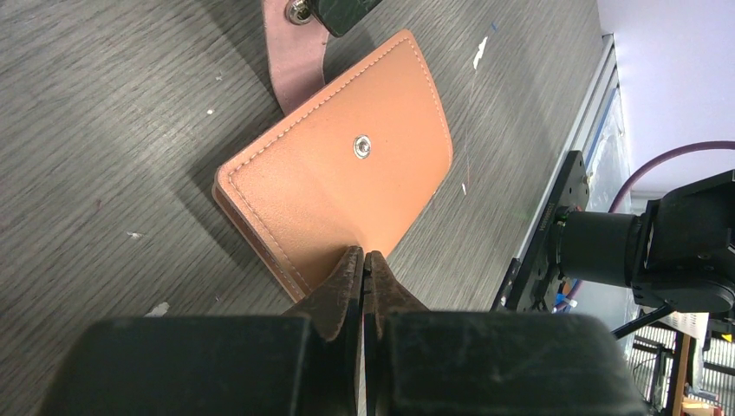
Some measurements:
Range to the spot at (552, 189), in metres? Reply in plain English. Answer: The spot at (552, 189) appears at a camera distance of 0.357 m.
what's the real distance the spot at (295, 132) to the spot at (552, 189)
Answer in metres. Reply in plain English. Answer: Taking depth into account, the spot at (295, 132) and the spot at (552, 189) are 0.306 m apart.
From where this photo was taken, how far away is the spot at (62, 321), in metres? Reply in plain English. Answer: The distance between the lens and the spot at (62, 321) is 0.098 m.
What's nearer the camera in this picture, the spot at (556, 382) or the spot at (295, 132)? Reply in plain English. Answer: Looking at the spot at (556, 382) and the spot at (295, 132), what sits nearer the lens is the spot at (556, 382).
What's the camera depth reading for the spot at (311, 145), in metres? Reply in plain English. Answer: In this image, the depth of the spot at (311, 145) is roughly 0.130 m.
